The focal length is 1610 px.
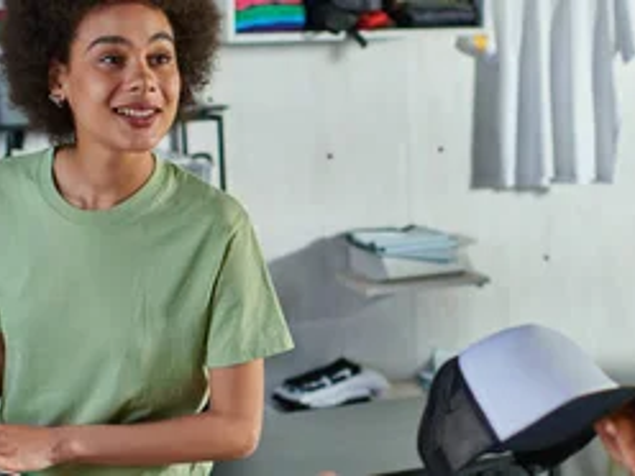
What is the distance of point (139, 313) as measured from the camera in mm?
1934

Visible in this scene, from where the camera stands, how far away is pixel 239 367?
6.34ft

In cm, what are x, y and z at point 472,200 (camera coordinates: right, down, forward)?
(45, -11, 466)

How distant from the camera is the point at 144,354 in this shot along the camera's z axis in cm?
192

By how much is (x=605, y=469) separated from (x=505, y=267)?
72 cm

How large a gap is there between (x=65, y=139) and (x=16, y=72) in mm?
113

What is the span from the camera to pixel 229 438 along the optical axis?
192 centimetres

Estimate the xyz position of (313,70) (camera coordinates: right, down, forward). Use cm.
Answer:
(-1, -46, 443)

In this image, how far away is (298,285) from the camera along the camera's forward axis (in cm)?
453

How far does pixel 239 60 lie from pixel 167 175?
2.35 meters

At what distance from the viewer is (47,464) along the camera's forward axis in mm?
1871

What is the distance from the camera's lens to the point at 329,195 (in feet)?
14.8

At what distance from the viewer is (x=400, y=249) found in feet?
14.1

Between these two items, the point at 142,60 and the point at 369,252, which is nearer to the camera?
the point at 142,60

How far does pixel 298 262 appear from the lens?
452cm

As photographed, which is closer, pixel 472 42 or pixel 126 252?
pixel 126 252

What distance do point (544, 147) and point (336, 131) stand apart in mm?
592

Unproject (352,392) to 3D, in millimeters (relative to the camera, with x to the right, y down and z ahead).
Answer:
(94, 420, 4375)

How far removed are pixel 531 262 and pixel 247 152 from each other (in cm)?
97

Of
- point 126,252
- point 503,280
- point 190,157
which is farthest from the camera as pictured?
point 503,280

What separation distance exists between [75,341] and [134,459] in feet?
0.56

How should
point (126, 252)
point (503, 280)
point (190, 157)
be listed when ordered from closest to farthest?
point (126, 252) < point (190, 157) < point (503, 280)

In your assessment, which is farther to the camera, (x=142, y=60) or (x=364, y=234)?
(x=364, y=234)
